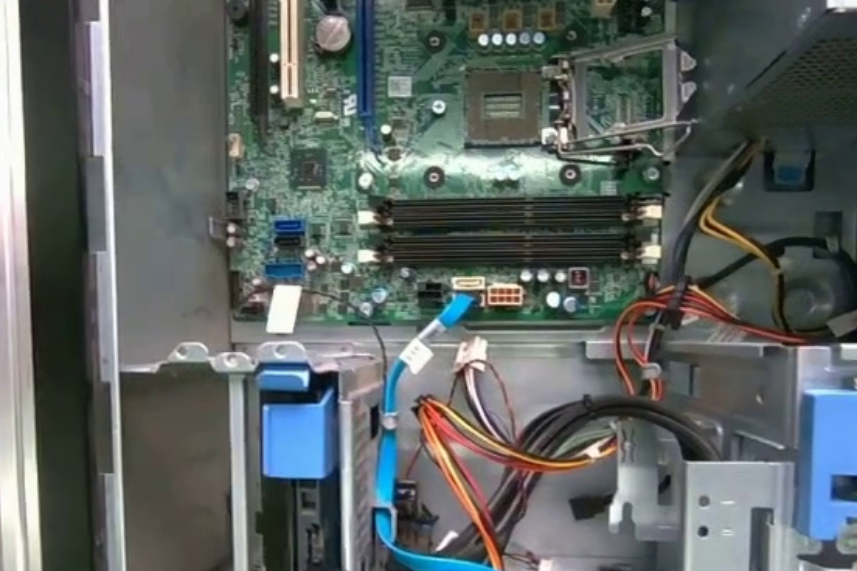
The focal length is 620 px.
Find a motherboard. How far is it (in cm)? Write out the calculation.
Position in the image: (433, 146)
Edges: (230, 159), (665, 159)
Size in pixels = 665 - 230 = 435 px
True size ≈ 24.3 cm
Distance = focal length · true size / size in pixels = 620 · 24.3 / 435 = 34.6 cm
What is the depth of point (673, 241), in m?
0.336
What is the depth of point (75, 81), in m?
0.198
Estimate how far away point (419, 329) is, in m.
0.360
